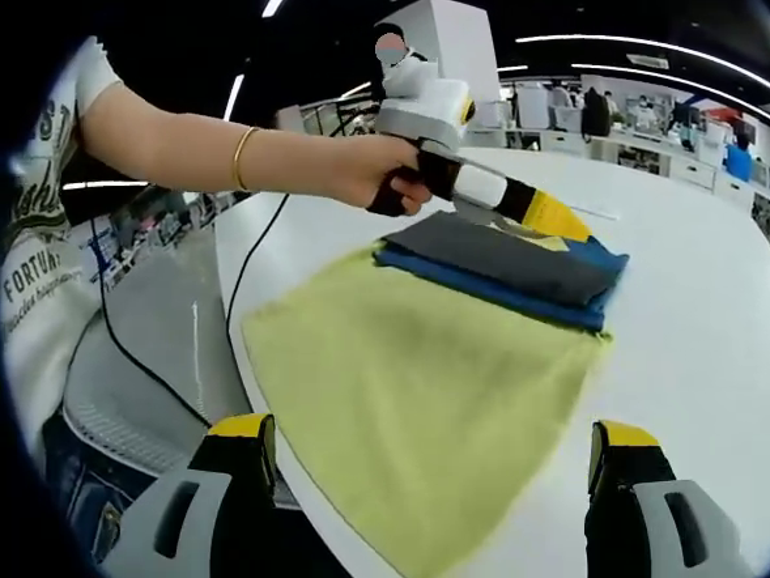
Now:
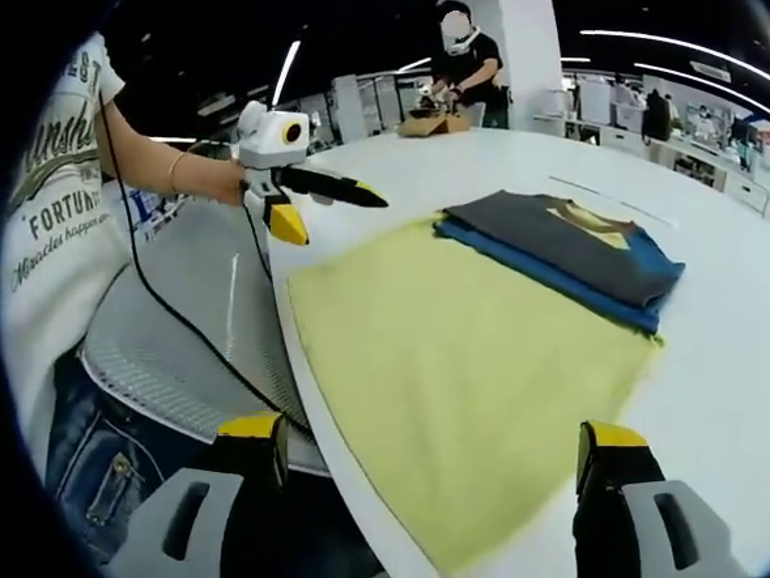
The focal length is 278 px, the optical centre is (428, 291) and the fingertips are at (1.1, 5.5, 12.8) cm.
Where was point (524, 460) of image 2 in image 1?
[481, 469]
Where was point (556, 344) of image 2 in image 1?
[498, 356]
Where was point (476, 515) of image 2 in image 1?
[442, 527]
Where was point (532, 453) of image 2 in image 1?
[488, 461]
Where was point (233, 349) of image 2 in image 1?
[203, 395]
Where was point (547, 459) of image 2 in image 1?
[504, 465]
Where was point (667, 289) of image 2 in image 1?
[610, 283]
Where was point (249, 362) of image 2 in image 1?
[212, 408]
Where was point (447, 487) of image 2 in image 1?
[410, 502]
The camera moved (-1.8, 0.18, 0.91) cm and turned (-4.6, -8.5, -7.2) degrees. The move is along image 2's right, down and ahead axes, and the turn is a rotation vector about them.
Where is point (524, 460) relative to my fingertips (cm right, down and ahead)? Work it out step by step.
Match in image 1: (481, 469)
Lens distortion: too large to triangulate
Depth ≈ 13.8 cm
Right of the camera ≈ 5.8 cm
Down from the camera ≈ 10.2 cm
Offset = (right, down, depth) - fingertips = (5.8, 10.2, 13.8) - (1.1, 5.5, 12.8) = (4.7, 4.7, 1.0) cm
Between the fingers? no
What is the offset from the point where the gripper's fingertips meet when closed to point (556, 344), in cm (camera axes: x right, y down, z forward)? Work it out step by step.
Match in image 1: (498, 356)
Lens distortion: too large to triangulate
Depth ≈ 19.6 cm
Right of the camera ≈ 9.9 cm
Down from the camera ≈ 4.1 cm
Offset = (right, down, depth) - fingertips = (9.9, 4.1, 19.6) - (1.1, 5.5, 12.8) = (8.8, -1.4, 6.8) cm
Between the fingers? no
